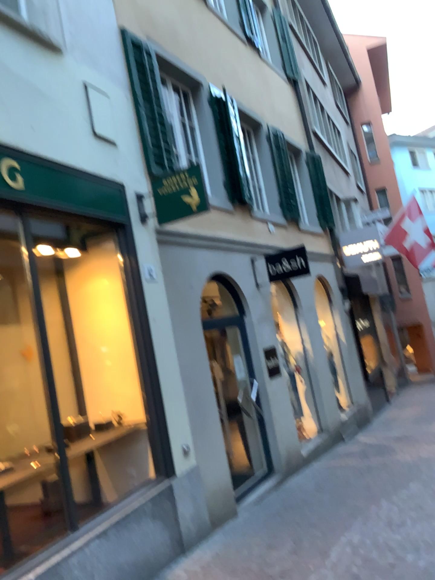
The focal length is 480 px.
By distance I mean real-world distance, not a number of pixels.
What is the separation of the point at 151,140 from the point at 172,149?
215 mm

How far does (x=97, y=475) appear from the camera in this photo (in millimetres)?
4418

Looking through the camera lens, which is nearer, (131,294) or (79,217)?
(79,217)

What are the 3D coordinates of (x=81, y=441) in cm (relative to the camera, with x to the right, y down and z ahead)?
(-108, 127, 390)

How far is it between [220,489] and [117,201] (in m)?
2.96

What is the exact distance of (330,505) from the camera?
454cm

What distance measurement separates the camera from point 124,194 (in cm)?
447

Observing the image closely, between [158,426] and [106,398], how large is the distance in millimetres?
555

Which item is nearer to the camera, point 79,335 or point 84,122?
point 84,122

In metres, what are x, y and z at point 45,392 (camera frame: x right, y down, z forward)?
(-1.17, 0.74, 3.32)

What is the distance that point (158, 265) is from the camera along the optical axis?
15.7 ft

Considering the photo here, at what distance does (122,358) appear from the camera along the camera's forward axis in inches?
174

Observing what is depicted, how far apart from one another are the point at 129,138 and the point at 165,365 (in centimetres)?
222

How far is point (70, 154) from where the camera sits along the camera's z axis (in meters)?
3.88

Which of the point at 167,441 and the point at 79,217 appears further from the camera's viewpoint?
the point at 167,441

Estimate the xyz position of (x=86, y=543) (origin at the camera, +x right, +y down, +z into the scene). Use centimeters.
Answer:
(-87, 174, 325)

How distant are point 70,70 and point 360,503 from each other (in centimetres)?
461

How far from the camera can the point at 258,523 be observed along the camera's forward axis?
4.51 m

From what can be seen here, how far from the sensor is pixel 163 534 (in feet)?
12.9

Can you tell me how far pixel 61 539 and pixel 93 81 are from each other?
3.73m

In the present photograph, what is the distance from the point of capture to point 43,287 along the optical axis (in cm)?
468
